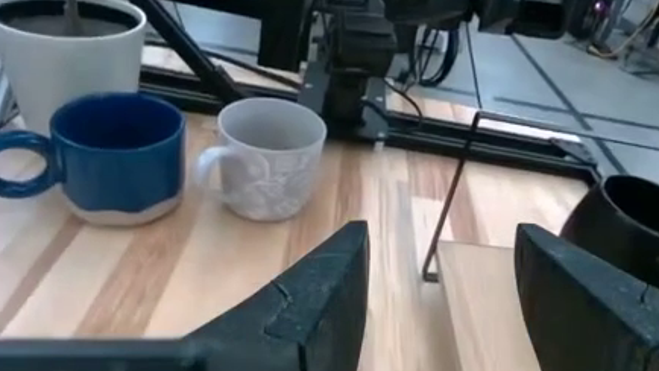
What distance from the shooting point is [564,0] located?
0.341m

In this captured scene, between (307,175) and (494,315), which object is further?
(307,175)

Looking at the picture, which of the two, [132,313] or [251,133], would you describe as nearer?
[132,313]

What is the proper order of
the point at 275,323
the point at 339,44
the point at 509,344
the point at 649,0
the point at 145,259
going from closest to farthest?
1. the point at 275,323
2. the point at 509,344
3. the point at 145,259
4. the point at 339,44
5. the point at 649,0

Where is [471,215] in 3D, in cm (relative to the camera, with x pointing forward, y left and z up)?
(59.3, -17.7, -3.7)

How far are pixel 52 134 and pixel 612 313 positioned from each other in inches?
19.34

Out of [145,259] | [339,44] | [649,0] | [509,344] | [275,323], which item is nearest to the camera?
[275,323]

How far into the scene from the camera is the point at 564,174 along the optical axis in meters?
0.699

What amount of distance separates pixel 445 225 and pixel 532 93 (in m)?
3.284

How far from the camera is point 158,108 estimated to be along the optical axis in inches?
20.75

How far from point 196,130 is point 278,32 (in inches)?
19.87

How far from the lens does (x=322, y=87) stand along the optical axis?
75.8 cm

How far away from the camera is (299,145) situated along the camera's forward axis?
547 millimetres

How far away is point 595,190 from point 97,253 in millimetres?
436

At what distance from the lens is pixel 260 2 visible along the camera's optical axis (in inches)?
42.13

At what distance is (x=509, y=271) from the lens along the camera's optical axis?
0.443 metres

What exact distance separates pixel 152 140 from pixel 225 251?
147mm

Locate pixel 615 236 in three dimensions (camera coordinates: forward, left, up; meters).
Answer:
(0.344, -0.214, -0.039)

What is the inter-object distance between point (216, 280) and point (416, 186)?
0.933 ft

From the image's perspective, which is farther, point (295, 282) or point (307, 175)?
point (307, 175)

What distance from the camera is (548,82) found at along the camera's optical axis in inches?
145.60

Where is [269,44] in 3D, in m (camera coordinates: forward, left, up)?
(1.115, 0.131, 0.316)

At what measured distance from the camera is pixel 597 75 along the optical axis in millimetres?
3962
